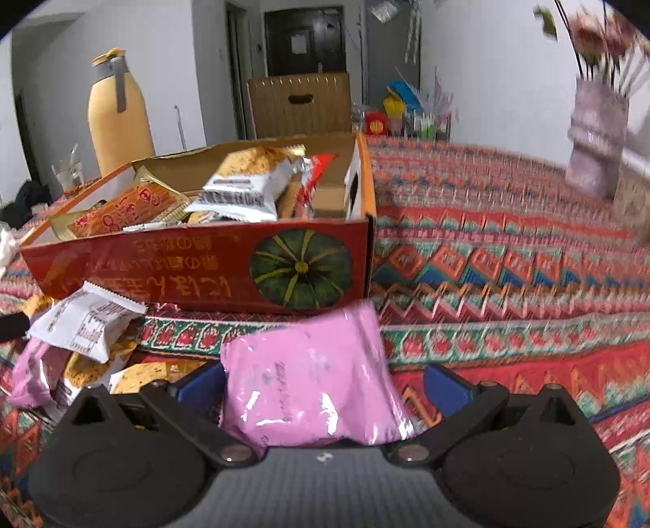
[request] Which is farther from the spot the photo was taken from, pixel column 150, row 100 or the pink packet seen at column 308, row 377? Use a full sentence.
[reply] Between pixel column 150, row 100 and the pink packet seen at column 308, row 377, the more distant from the lens is pixel column 150, row 100.
[request] What depth would a depth sensor at the camera report for pixel column 409, row 129? Use a full sentence.
[reply] In this image, the depth of pixel column 409, row 129 is roughly 1.730 m.
[request] Tell me: pixel column 354, row 63 or pixel column 326, row 310, which is nearer the camera? Use a full sentence.
[reply] When pixel column 354, row 63 and pixel column 326, row 310 are compared by distance to the camera, the closer is pixel column 326, row 310.
[request] Give the depth of pixel column 248, row 271 relative to the camera. Use a full sentence.
[reply] In this image, the depth of pixel column 248, row 271 is roughly 0.169 m.
[request] What distance is pixel column 390, row 242 from the camera at? Use a full sentence.
[reply] From where the picture was taken, pixel column 390, row 242 is about 0.257 m away.
[request] At what distance from the camera does pixel column 99, row 155 appear? Use a full sentence.
[reply] Seen from the camera, pixel column 99, row 155 lies at a depth of 0.465 m.
[request] What's the as-the-crow-flies distance from the pink packet seen at column 308, row 377 to pixel column 99, row 155? Use a full sentence.
[reply] The real-world distance between the pink packet seen at column 308, row 377 and pixel column 99, row 155 is approximately 0.681 m.
